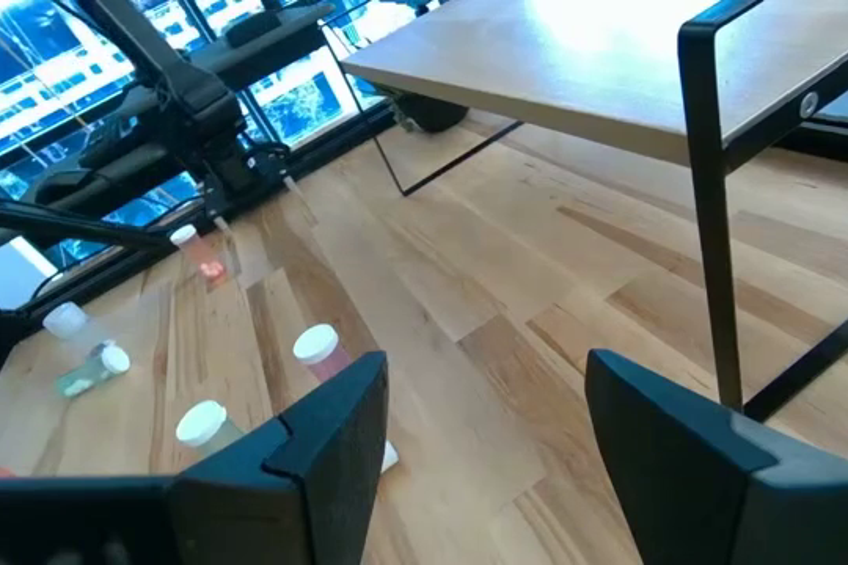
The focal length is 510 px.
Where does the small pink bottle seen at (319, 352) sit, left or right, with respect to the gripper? Left
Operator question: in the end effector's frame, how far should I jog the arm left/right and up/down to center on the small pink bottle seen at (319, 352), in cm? 8.4 cm to the left; 8.4 cm down
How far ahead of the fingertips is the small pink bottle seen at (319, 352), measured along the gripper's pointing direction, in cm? 16.4 cm
